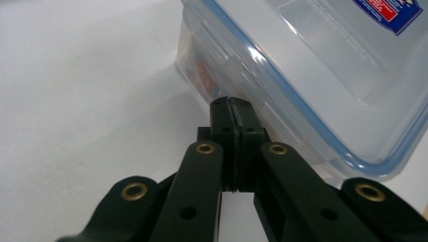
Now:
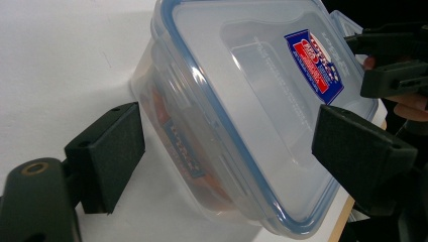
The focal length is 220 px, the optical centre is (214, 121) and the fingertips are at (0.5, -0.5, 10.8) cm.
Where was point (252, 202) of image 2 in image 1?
[310, 146]
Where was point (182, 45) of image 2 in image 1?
[211, 2]
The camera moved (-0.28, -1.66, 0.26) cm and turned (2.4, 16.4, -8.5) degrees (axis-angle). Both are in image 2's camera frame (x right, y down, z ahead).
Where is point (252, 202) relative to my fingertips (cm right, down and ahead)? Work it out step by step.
In image 1: (310, 146)
Lens distortion: small
With the camera's turn undone = (310, 146) rotated by (-2.4, -16.4, 8.5) degrees = (237, 162)
Parallax in y = 162 − 202 = -40 px
Pixels from centre = 162 − 121 = 41 px
Depth = (focal length × move down − pixels from centre × move ahead) ÷ parallax = (220 × (-1.66) − 41 × 0.26) ÷ (-40) = (-365.2 − 10.66) ÷ (-40) = -375.86 ÷ (-40) = 9.4 cm
Right of the camera = (x − centre x) × depth ÷ focal length = (252 − 214) × 9.4 ÷ 220 = 1.6 cm
Down from the camera = (y − centre y) × depth ÷ focal length = (202 − 121) × 9.4 ÷ 220 = 3.5 cm
From the fingertips = (right, down, depth) − fingertips = (1.6, 3.5, 9.4) − (0.5, -0.5, 10.8) = (1.1, 4.0, -1.4) cm
Would the fingertips close on that exact spot? no
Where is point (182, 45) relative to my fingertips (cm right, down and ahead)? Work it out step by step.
In image 1: (211, 2)
Lens distortion: small
With the camera's turn undone = (211, 2) rotated by (-2.4, -16.4, 8.5) degrees = (165, 6)
Parallax in y = 6 − 45 = -39 px
Pixels from centre = 6 − 121 = -115 px
Depth = (focal length × move down − pixels from centre × move ahead) ÷ parallax = (220 × (-1.66) − (-115) × 0.26) ÷ (-39) = (-365.2 − (-29.9)) ÷ (-39) = -335.3 ÷ (-39) = 8.6 cm
Right of the camera = (x − centre x) × depth ÷ focal length = (182 − 214) × 8.6 ÷ 220 = -1.3 cm
Down from the camera = (y − centre y) × depth ÷ focal length = (45 − 121) × 8.6 ÷ 220 = -3.0 cm
From the fingertips = (right, down, depth) − fingertips = (-1.3, -3.0, 8.6) − (0.5, -0.5, 10.8) = (-1.8, -2.5, -2.2) cm
Would the fingertips close on that exact spot? no
